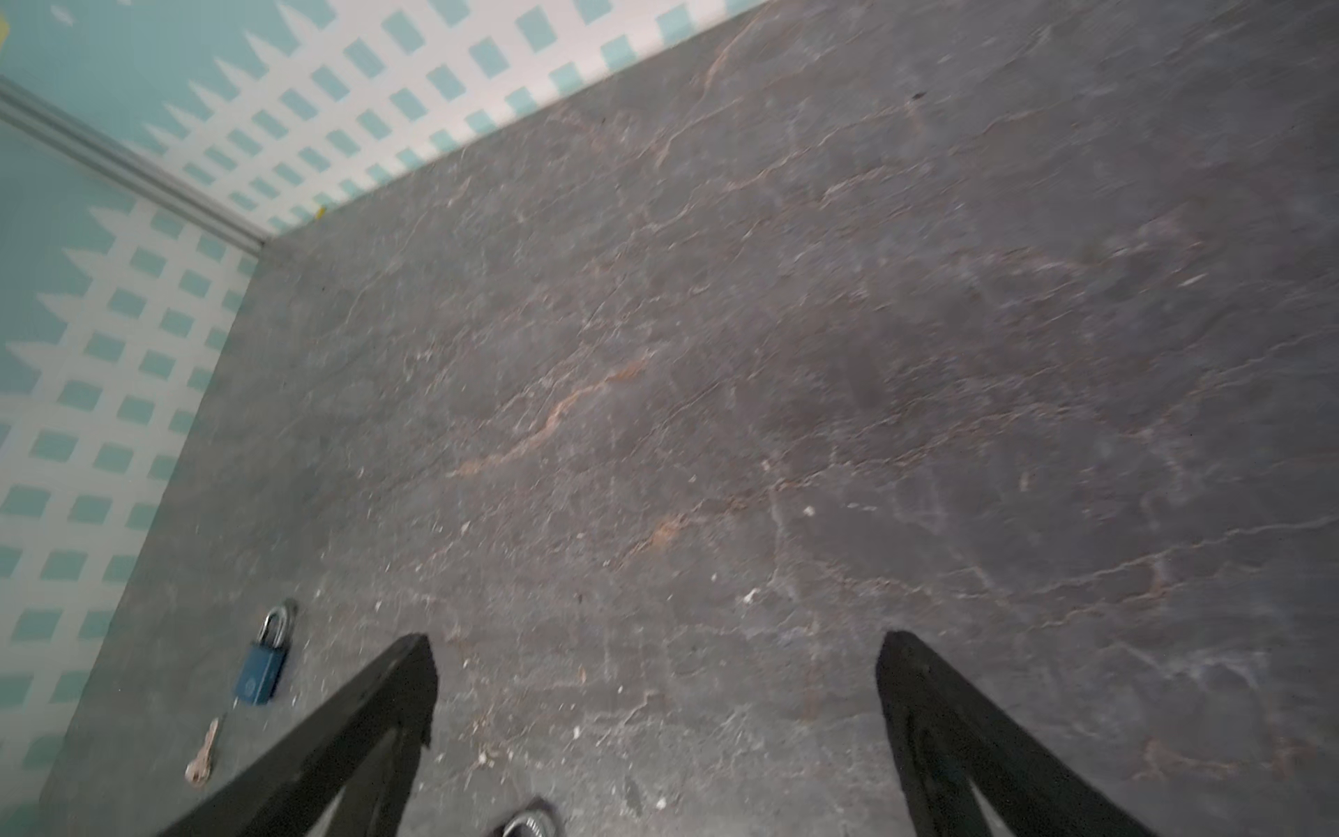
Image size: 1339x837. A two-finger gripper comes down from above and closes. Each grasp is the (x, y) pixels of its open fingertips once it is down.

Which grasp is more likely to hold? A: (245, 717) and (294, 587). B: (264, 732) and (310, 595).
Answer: A

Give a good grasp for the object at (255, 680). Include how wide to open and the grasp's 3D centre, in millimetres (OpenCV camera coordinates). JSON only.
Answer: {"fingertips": [[252, 722], [294, 588]], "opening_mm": 89, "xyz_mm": [-301, 185, 367]}

